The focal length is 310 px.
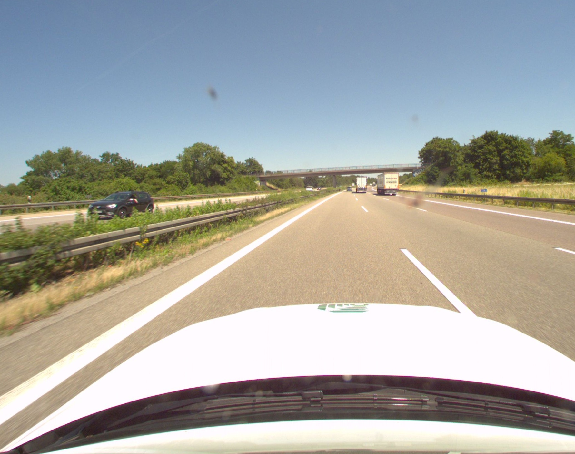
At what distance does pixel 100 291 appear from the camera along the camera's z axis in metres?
5.53

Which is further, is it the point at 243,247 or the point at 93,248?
the point at 243,247

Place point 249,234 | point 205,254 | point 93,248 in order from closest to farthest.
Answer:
point 93,248, point 205,254, point 249,234

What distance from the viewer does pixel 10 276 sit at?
539cm

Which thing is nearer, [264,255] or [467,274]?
[467,274]

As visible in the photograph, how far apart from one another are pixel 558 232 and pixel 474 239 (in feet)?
11.3

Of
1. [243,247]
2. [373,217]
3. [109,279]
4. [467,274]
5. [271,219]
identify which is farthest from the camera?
[271,219]

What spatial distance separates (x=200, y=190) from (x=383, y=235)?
53798 mm

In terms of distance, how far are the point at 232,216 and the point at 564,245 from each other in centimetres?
1184

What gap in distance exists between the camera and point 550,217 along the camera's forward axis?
12.8m

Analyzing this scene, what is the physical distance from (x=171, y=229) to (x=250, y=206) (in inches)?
288

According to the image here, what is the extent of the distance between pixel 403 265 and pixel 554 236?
6000 mm

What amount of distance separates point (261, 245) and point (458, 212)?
12958mm

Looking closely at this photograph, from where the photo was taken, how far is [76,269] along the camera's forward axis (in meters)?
7.06

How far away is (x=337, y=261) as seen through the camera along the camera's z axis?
20.9 ft

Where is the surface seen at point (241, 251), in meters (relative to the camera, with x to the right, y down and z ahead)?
(-1.04, 0.55, 7.96)

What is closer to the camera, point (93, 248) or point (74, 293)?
point (74, 293)

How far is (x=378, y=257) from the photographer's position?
6564mm

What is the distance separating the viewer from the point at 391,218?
14243 millimetres

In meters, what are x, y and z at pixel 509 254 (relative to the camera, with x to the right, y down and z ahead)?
(4.87, 0.62, 6.28)

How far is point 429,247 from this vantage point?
7358 millimetres

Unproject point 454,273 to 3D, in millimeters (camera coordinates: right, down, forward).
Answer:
(2900, 808, 5147)

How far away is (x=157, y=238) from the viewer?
868 centimetres
